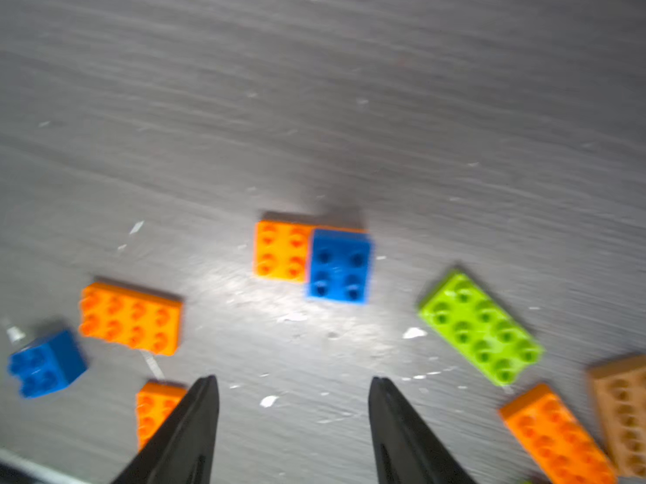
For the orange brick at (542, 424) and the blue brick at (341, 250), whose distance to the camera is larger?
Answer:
The orange brick
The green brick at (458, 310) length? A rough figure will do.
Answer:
Approx. 6 centimeters
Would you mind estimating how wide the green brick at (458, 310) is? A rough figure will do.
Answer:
Approx. 3 centimeters
